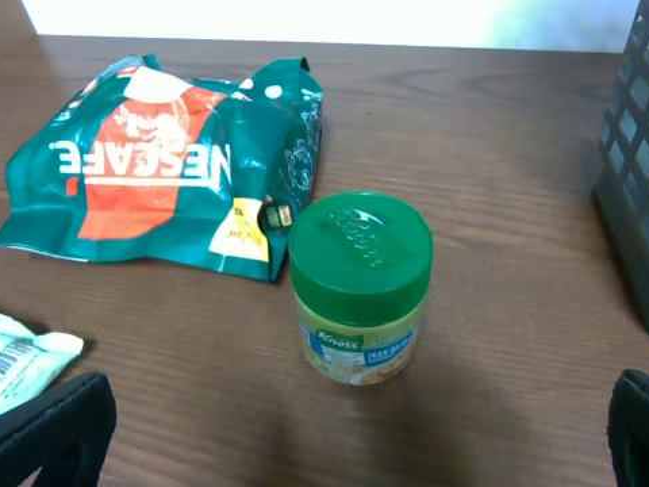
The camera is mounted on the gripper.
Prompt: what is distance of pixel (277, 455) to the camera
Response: 21.3 centimeters

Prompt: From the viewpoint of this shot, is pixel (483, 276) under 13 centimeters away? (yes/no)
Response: no

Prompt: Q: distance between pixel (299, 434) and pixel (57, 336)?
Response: 14.7 centimeters

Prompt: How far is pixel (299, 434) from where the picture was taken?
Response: 22.0 centimeters

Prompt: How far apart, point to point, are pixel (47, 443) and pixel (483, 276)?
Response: 26.3 centimeters

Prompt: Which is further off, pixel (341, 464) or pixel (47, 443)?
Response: pixel (341, 464)

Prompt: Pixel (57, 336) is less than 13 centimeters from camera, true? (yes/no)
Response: no

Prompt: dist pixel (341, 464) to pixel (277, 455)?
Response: 3.1 centimeters

